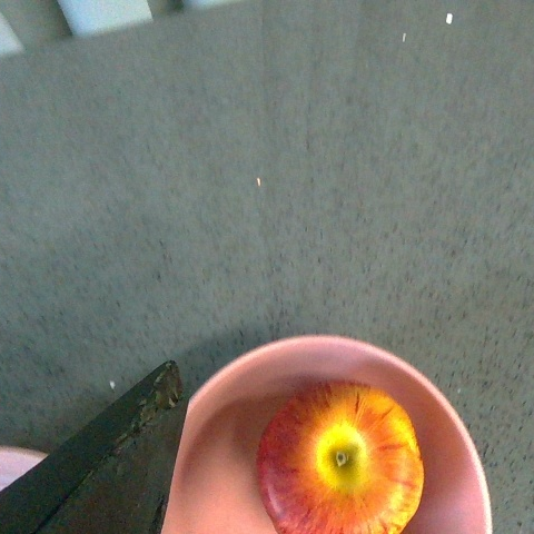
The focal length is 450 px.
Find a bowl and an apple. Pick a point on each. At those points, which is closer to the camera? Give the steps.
Bowl: pixel (214, 497), depth ≈ 19.8 cm
Apple: pixel (339, 464), depth ≈ 16.7 cm
Comparison: 16.7 < 19.8
Answer: apple
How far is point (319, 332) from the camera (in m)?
0.261
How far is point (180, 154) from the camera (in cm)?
32.3
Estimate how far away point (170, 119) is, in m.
0.339
